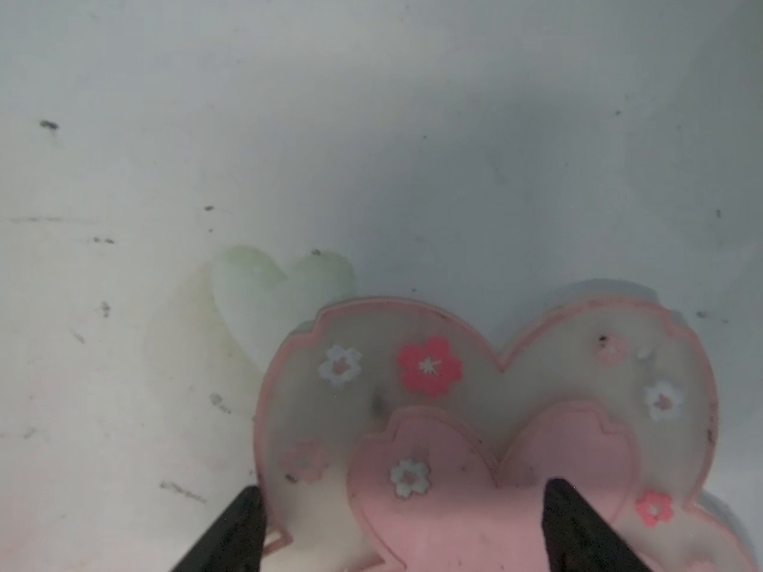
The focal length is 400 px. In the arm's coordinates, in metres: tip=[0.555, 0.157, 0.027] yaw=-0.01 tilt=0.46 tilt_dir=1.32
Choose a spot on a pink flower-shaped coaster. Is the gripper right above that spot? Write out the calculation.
Pink flower-shaped coaster: at (416, 431)
Spot straight below the gripper: (393, 480)
Error right in the picture ~ 0.005 m
Error up in the picture ~ 0.012 m
Picture right, in the arm's axes = (cos(yaw), sin(yaw)) = (cos(-0.01), sin(-0.01)) = (1.000, -0.010)
Picture up, in the arm's axes = (-sin(yaw), cos(yaw)) = (0.010, 1.000)
Move = error right * picture right + error up * picture up = 0.005 * (1.000, -0.010) + 0.012 * (0.010, 1.000) = (0.005, 0.012) m
Target = tip + move = (0.555, 0.157) + (0.005, 0.012) = (0.560, 0.169) m
Distance to move = sqrt(0.005**2 + 0.012**2) = 0.013 m
Lined up (within 0.02 m)? 0.013 < 0.02, so yes
